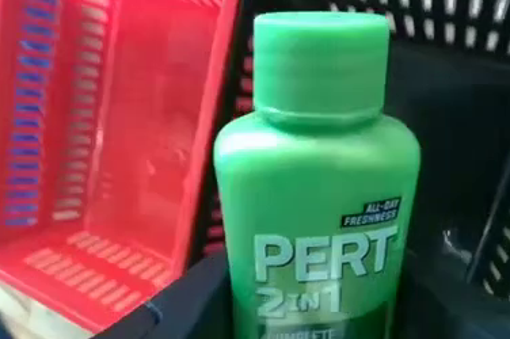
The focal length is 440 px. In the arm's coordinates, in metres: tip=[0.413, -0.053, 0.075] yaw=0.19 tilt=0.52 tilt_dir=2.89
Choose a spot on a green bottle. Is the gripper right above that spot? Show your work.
Green bottle: at (315, 212)
Going straight down, the gripper lands at: (316, 271)
Offset right in the image ≈ 0.011 m
Offset up in the image ≈ 0.021 m
Image right, in the arm's axes = (cos(yaw), sin(yaw)) = (cos(0.19), sin(0.19)) = (0.982, 0.189)
Image up, in the arm's axes = (-sin(yaw), cos(yaw)) = (-0.189, 0.982)
Move = offset right * image right + offset up * image up = 0.011 * (0.982, 0.189) + 0.021 * (-0.189, 0.982) = (0.007, 0.023) m
Goal = tip + move = (0.413, -0.053) + (0.007, 0.023) = (0.420, -0.030) m
Length of the move = sqrt(0.007^2 + 0.023^2) = 0.024 m
Lined up (within 0.02 m)? 0.024 >= 0.02, so no
